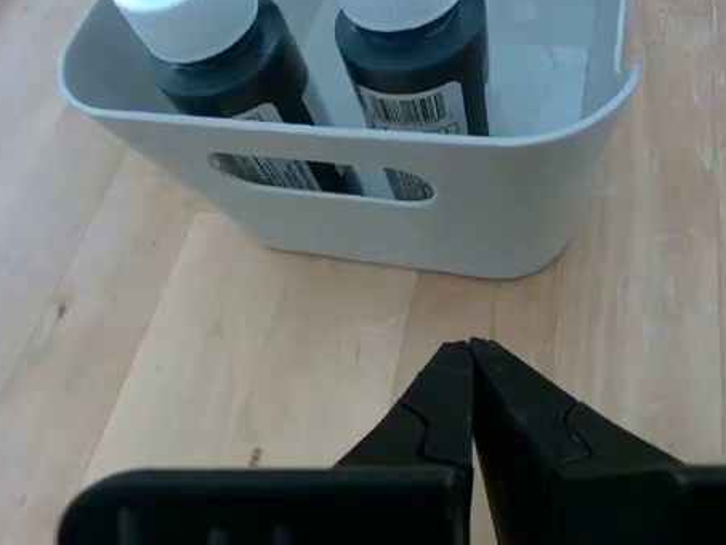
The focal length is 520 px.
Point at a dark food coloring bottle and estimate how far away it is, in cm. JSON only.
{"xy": [409, 31], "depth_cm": 10.6}
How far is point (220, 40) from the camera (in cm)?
11.1
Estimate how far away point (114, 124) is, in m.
0.120
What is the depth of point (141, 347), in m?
0.182
